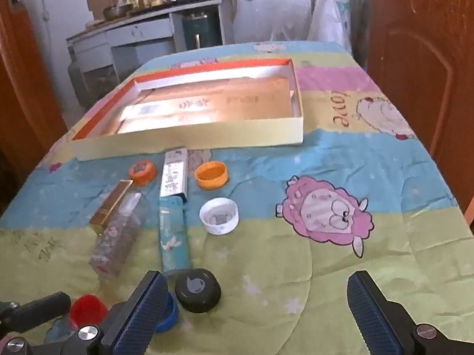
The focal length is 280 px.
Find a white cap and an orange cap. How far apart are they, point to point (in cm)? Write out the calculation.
White cap: pixel (220, 215), depth ≈ 22.6 cm
Orange cap: pixel (210, 176), depth ≈ 26.5 cm
Offset across the image ≈ 3.8 cm
Depth offset = 26.5 - 22.6 = 3.9 cm
Total distance = √(offset across the image² + depth offset²) = √(3.8² + 3.9²) = 5.4 cm
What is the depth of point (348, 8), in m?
1.27
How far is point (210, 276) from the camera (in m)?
0.18
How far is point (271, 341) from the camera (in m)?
0.15
